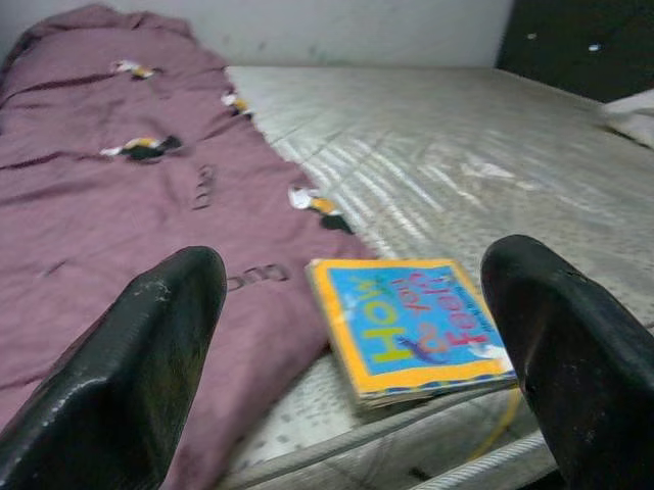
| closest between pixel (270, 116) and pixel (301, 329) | Pixel (301, 329). |
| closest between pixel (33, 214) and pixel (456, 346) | Pixel (456, 346). |
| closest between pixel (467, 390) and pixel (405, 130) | Pixel (467, 390). |
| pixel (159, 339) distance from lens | 6.6 cm. |
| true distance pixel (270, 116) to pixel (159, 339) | 91.9 cm. |
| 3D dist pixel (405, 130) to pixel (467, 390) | 70.1 cm. |
